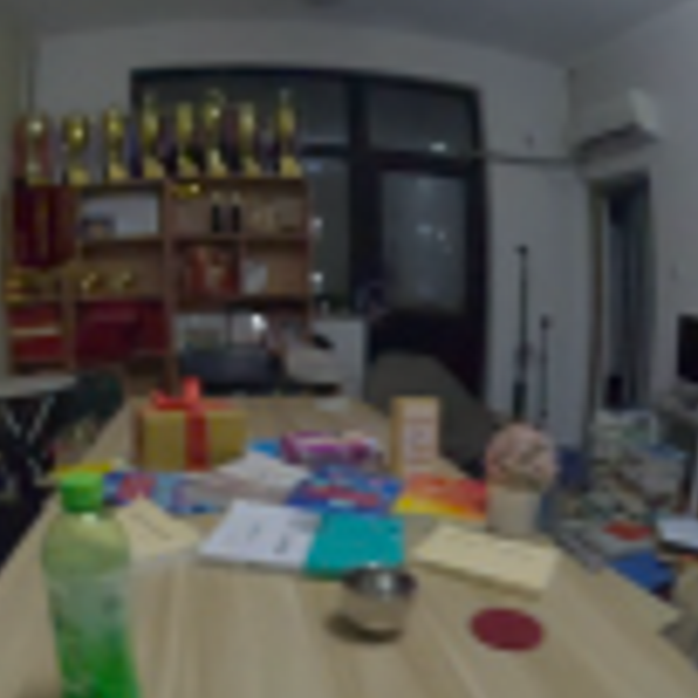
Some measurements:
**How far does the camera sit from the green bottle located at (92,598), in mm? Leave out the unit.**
346

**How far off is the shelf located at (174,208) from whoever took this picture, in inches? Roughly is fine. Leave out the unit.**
136

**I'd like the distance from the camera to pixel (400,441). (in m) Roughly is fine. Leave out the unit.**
1.16

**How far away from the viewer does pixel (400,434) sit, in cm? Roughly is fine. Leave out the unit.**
115

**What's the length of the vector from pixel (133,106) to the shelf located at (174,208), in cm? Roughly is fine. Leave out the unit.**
82

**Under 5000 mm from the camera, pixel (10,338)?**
yep

